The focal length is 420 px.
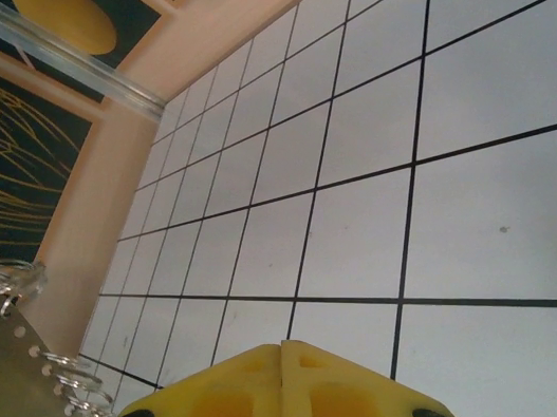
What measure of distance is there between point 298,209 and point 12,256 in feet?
1.853

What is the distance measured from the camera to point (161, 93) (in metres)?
0.869

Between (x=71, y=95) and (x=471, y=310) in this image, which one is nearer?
(x=471, y=310)

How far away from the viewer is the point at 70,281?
739mm

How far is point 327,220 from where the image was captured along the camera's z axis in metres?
0.350

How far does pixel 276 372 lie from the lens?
75 millimetres

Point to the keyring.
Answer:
[1,284]

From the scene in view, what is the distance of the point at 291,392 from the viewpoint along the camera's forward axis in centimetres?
6.8

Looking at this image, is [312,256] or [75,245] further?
[75,245]

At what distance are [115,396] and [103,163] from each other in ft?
1.505

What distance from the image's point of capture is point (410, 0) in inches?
14.92

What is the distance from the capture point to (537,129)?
0.243 meters

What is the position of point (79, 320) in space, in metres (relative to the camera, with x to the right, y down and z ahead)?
(-0.356, 0.201, 0.737)

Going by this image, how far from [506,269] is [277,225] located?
0.215 metres

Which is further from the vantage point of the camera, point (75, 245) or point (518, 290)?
point (75, 245)

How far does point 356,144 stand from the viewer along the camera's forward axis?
0.359 m

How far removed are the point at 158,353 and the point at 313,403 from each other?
0.456 metres

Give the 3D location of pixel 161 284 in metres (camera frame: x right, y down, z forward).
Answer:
(-0.155, 0.100, 0.546)
